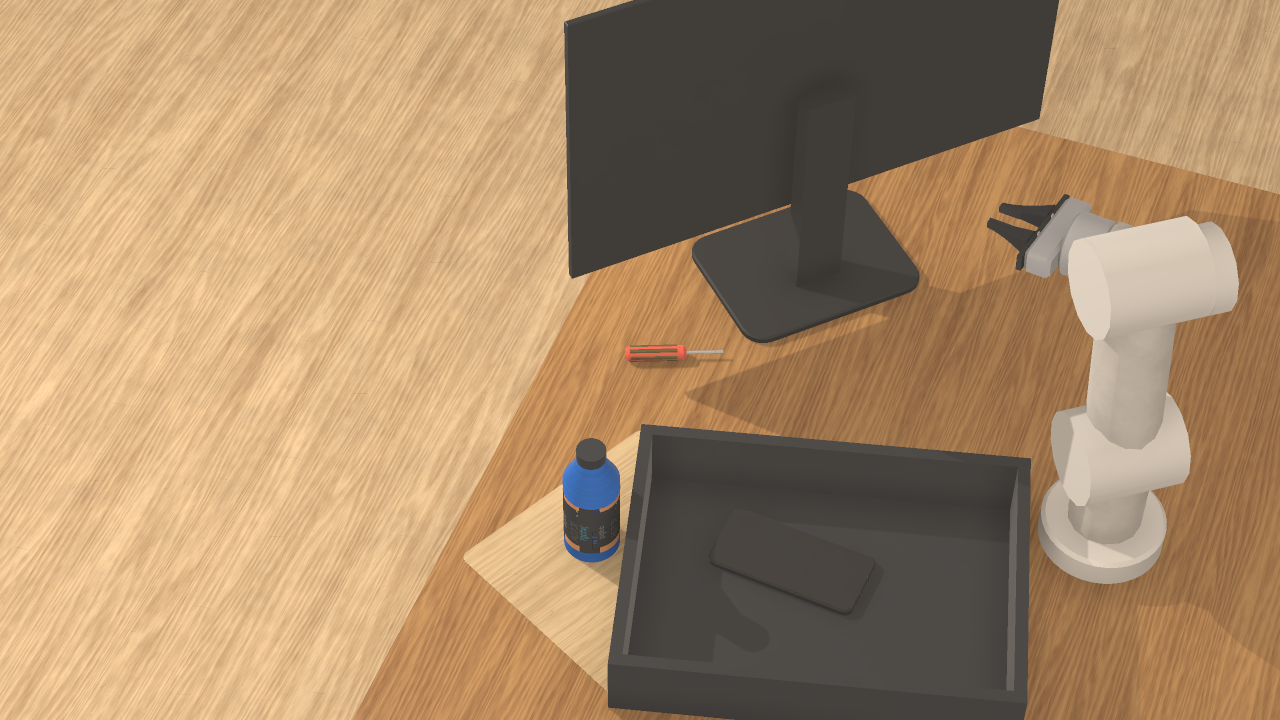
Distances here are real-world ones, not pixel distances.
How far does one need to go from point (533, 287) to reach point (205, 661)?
809 millimetres

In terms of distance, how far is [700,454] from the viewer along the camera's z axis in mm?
2726

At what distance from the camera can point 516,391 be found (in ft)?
12.73

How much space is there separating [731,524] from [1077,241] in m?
0.49

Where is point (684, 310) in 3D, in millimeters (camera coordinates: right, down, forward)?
(49, -55, 2925)

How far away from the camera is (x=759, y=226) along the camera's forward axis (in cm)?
299.6

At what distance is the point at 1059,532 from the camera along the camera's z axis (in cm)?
268.1

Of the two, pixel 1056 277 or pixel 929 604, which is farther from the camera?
pixel 1056 277

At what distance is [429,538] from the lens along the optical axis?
3701 millimetres

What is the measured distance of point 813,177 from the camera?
2.81 metres

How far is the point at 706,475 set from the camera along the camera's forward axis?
9.025 ft

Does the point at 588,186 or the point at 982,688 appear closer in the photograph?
the point at 982,688

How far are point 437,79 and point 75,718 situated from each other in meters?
1.31

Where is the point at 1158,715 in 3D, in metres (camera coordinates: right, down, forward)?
(0.507, 0.348, 2.579)

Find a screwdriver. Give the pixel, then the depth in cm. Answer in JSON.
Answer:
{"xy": [660, 353], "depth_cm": 286.4}

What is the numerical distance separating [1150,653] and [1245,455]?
0.29m

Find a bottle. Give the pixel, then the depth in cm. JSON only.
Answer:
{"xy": [591, 503], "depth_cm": 262.1}

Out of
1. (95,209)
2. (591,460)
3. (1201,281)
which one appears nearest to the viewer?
(1201,281)

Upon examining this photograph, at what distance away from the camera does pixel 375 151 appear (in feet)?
13.80
